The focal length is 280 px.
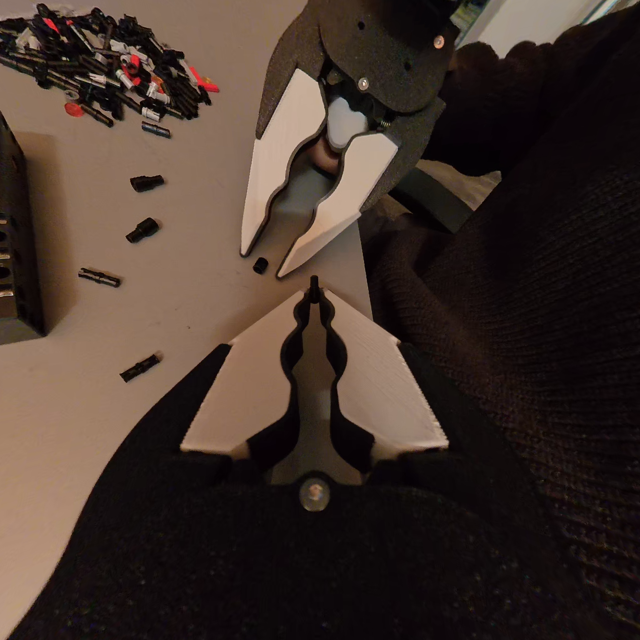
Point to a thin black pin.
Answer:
(313,287)

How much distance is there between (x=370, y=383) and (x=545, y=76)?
352 mm

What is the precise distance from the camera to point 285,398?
75mm

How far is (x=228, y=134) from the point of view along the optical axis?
21.3 centimetres

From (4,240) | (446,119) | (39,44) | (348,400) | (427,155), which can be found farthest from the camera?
(427,155)

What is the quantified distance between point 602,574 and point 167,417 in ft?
0.526

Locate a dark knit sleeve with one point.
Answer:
(521,310)

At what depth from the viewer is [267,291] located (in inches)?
6.97

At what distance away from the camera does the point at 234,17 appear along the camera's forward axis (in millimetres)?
274

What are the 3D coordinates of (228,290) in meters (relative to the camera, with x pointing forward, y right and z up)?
(0.166, -0.055, 0.018)

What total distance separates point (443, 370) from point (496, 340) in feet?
0.128

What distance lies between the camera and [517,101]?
0.265m

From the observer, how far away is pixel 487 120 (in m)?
0.275

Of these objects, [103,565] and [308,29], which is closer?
[103,565]

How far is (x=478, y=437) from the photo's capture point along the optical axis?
0.067 metres

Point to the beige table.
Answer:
[202, 310]

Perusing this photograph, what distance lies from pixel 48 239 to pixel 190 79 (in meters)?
0.172

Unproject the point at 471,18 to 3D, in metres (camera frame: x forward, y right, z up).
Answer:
(3.542, 1.951, 3.881)

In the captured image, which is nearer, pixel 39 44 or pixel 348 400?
pixel 348 400

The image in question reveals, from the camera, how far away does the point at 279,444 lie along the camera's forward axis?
7.1cm

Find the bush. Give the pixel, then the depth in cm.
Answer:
(261, 265), 17.6 cm
